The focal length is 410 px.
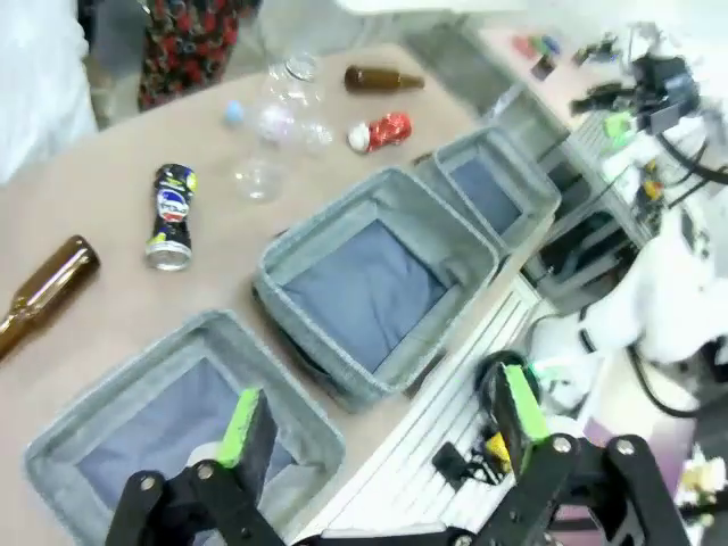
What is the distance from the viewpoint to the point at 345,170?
669mm

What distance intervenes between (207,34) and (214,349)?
104.7 cm

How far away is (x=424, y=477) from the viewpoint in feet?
2.155

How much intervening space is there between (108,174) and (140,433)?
1.133 feet

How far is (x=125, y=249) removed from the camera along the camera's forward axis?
455 mm

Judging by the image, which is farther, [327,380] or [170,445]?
[327,380]

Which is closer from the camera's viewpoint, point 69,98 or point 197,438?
point 197,438

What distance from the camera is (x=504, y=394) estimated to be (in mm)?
125

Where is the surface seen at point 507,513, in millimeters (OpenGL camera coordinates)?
(29, -48, -71)

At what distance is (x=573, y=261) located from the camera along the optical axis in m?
2.089

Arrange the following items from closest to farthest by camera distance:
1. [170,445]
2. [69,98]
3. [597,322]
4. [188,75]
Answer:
[170,445]
[69,98]
[597,322]
[188,75]

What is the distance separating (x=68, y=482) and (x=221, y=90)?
24.46 inches

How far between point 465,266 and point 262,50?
1.805 meters

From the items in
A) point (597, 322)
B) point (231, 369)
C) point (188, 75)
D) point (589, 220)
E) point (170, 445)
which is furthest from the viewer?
point (589, 220)

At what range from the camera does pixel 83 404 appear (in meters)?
0.314

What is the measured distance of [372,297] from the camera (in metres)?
0.585

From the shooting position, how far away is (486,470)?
70.4 cm

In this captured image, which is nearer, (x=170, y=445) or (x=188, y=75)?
(x=170, y=445)

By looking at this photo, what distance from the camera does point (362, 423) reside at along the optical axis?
0.511 m

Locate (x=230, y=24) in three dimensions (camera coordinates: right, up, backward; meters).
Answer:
(-0.420, 0.788, -1.060)

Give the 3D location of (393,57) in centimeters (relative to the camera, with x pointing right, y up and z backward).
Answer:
(6.5, 53.3, -89.5)

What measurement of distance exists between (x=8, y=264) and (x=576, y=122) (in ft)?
6.350

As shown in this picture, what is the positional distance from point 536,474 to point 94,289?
1.629 ft
